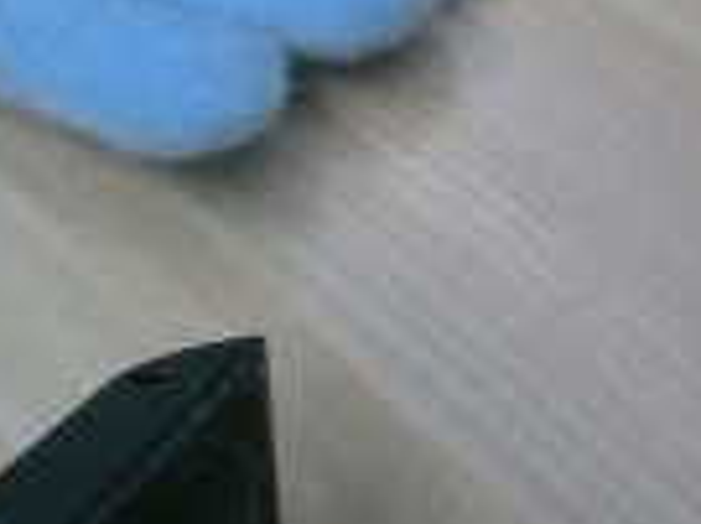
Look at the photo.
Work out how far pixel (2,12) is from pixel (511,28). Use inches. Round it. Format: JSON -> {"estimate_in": 2}
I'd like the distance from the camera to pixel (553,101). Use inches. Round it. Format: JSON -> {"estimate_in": 5}
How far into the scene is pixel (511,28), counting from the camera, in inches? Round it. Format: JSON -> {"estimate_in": 5}
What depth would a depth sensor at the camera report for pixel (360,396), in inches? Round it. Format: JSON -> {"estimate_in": 4}
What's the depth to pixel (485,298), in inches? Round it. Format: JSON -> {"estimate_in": 5}
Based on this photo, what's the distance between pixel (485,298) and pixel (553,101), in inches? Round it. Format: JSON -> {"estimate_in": 1}
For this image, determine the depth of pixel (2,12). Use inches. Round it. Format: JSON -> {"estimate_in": 5}
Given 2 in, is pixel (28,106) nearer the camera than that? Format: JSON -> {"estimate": false}
